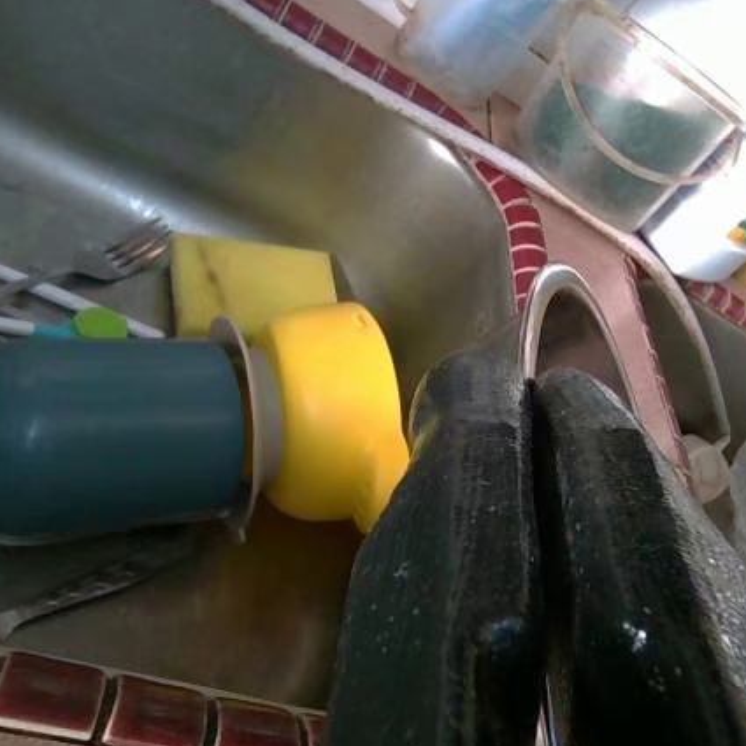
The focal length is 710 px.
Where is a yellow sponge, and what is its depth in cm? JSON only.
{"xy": [244, 281], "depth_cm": 39.8}
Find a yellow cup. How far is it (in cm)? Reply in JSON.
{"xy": [334, 406], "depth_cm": 30.0}
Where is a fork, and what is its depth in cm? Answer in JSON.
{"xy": [43, 274], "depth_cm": 35.8}
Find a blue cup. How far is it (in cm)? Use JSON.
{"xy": [97, 436], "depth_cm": 25.6}
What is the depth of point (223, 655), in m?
0.301
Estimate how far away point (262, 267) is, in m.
0.410
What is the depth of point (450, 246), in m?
0.397
